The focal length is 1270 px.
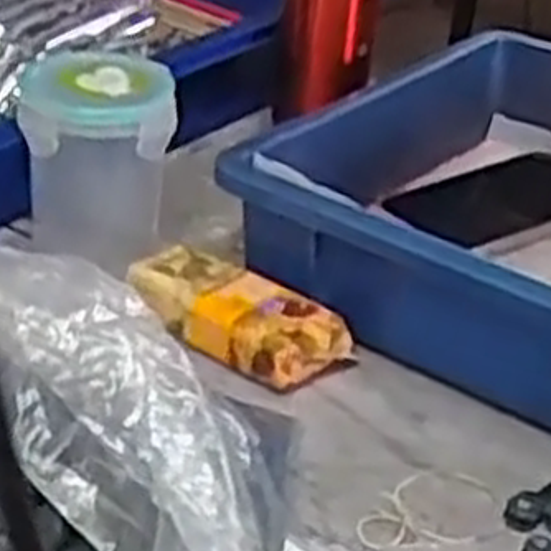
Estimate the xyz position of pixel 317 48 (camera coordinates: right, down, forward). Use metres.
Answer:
(0.027, -0.144, 0.813)

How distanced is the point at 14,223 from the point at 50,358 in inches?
10.64

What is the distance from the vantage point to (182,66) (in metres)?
0.75

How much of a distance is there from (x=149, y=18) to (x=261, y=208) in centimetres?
21.8

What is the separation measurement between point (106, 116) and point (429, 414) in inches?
8.07

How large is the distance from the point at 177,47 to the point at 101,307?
34.0cm

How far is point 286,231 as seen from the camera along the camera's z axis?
1.995 ft

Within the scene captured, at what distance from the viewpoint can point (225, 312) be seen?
1.960ft

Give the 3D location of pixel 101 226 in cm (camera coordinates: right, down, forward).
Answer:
(-9.5, -2.6, 68.9)

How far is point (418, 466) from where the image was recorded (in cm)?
54.7

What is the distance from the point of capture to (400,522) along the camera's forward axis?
515 mm

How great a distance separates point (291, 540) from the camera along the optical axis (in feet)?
1.64

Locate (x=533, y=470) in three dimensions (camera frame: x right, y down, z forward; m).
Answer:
(0.112, 0.085, 0.549)

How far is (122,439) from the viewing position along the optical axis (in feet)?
1.38

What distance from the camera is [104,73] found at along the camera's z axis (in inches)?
24.72

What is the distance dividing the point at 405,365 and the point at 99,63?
0.700ft

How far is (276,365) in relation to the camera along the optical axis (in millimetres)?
574
